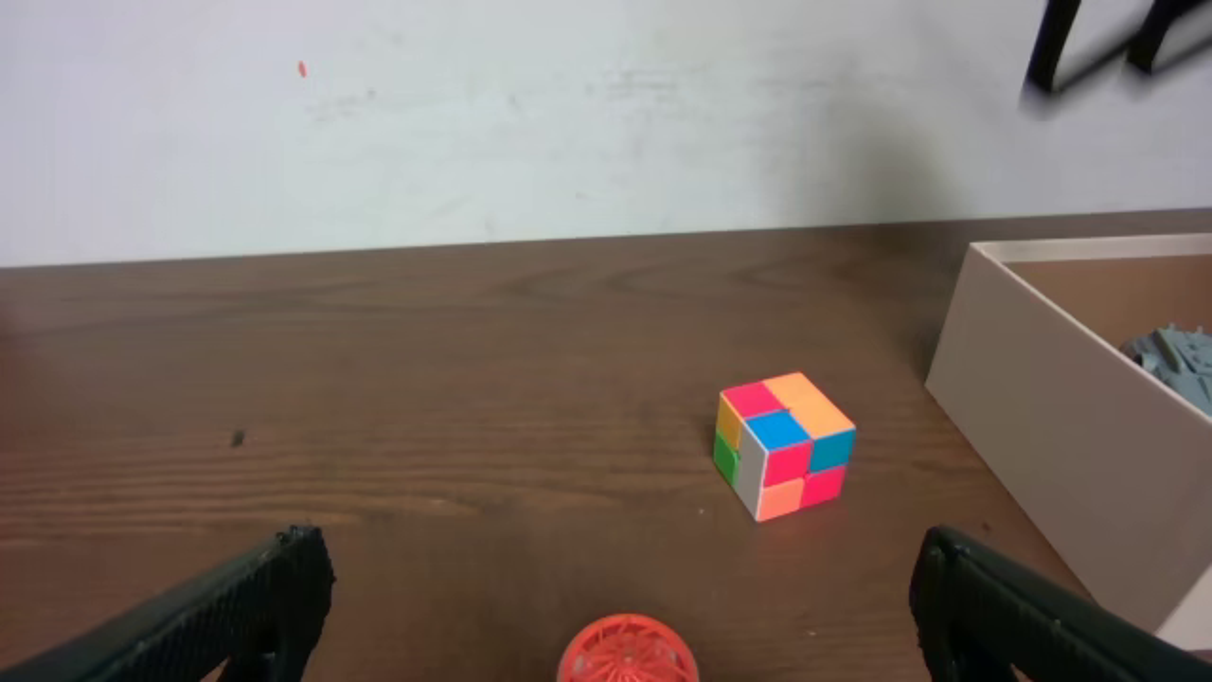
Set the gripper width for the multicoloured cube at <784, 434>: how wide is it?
Close to 7.4 centimetres.
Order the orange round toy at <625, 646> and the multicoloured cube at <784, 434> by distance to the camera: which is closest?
That would be the orange round toy.
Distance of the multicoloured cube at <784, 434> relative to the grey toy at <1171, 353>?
It's about 20.5 centimetres.
